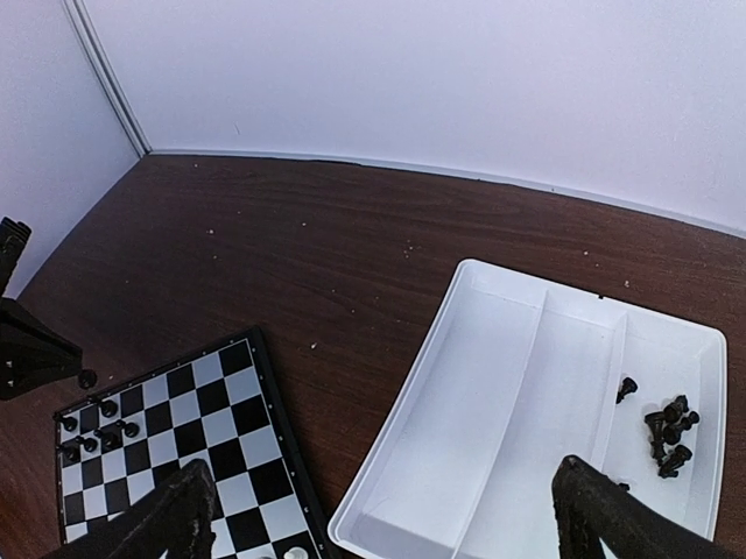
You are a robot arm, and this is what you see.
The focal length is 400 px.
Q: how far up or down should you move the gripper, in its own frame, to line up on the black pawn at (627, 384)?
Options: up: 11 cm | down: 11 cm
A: down: 11 cm
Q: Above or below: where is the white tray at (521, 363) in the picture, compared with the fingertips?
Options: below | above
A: above
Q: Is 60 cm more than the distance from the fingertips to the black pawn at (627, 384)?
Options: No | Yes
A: Yes
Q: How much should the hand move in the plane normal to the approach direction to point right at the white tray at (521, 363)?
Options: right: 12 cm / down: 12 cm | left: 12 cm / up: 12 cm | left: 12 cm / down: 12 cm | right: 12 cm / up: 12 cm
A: right: 12 cm / down: 12 cm
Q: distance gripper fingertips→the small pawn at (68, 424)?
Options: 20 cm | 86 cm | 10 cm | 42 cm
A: 42 cm
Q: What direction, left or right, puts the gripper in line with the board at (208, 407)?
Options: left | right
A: left
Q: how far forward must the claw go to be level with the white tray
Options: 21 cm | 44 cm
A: 21 cm
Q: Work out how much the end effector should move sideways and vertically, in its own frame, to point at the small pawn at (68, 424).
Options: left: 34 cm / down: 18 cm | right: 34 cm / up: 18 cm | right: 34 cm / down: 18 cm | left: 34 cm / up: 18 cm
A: left: 34 cm / down: 18 cm
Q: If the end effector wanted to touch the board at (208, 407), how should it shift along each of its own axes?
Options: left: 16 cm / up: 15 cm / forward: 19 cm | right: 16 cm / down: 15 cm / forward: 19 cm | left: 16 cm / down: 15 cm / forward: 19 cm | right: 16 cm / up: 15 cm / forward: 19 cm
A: left: 16 cm / down: 15 cm / forward: 19 cm
